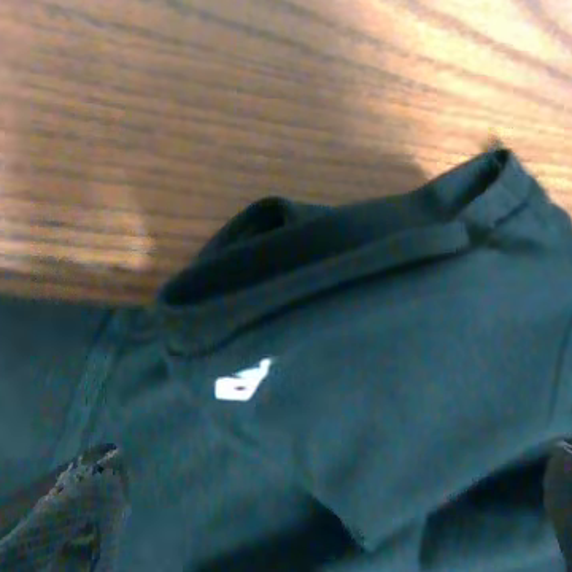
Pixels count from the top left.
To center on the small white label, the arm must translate left.
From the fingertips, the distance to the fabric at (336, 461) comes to 7.3 cm.
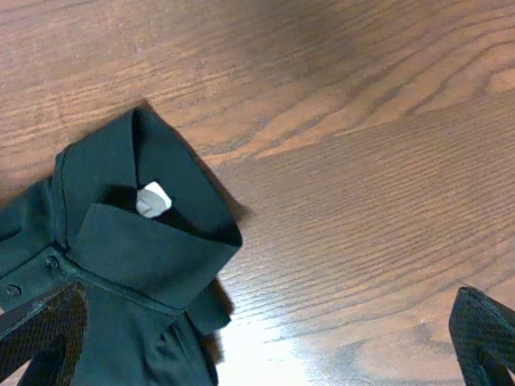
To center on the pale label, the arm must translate left.
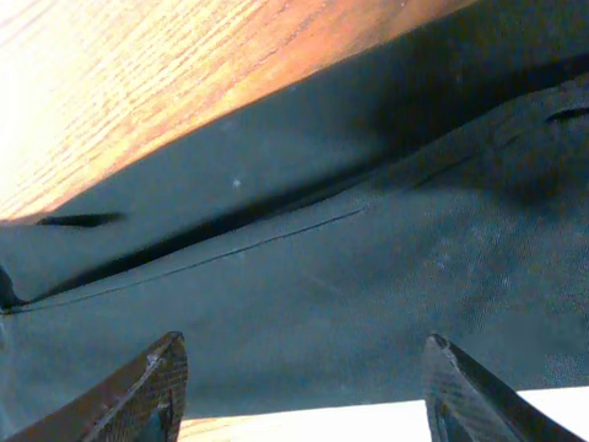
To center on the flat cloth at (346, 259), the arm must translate right.
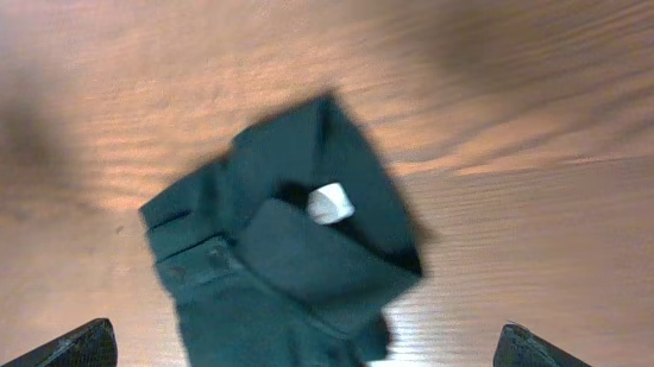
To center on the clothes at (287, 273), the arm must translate left.
